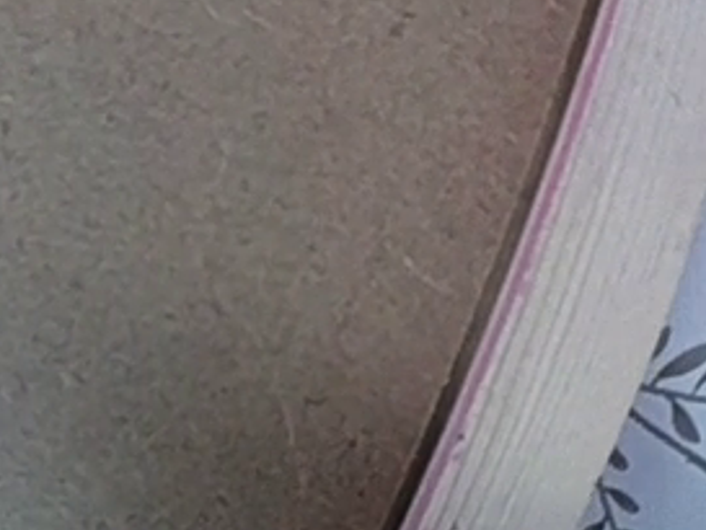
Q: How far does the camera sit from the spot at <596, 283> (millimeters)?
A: 85
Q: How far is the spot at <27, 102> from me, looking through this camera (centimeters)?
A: 9.1
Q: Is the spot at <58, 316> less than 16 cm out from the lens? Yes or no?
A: Yes
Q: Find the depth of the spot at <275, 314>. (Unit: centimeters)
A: 9.0
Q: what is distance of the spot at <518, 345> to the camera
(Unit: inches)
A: 3.3
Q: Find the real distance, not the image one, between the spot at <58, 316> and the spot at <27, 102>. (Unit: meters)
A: 0.024
